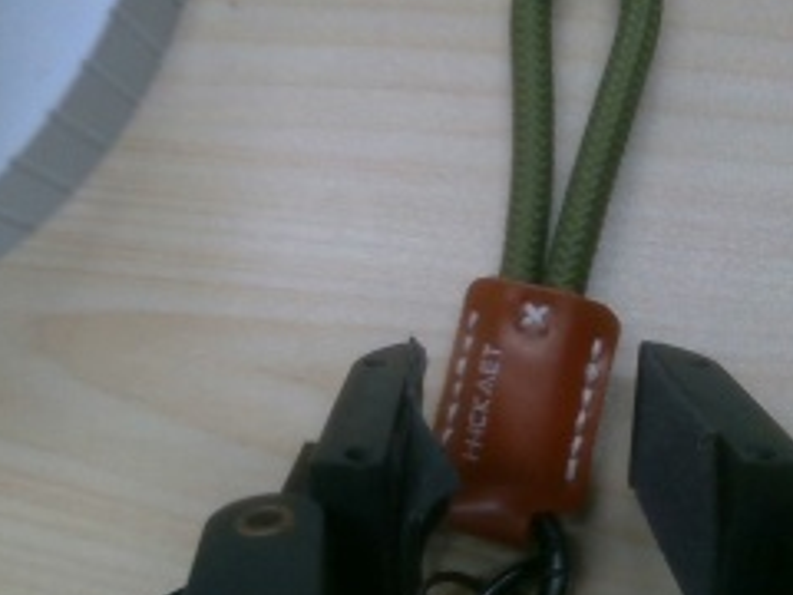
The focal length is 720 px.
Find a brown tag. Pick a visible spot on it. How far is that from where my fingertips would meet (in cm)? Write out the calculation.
Where the fingertips would meet: pixel (521, 392), depth ≈ 11.2 cm
Brown tag: pixel (536, 335), depth ≈ 11.0 cm
Forward = object depth - fingertip depth = 11.0 - 11.2 = -0.2 cm
Right of the fingertips ≈ 0.2 cm
Down from the fingertips ≈ -0.9 cm
Straight-line distance = sqrt(forward^2 + right^2 + down^2) = sqrt((-0.2)^2 + 0.2^2 + (-0.9)^2) = 0.9 cm
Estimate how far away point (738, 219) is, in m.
0.120
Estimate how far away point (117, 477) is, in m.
0.131
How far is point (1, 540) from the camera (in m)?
0.133
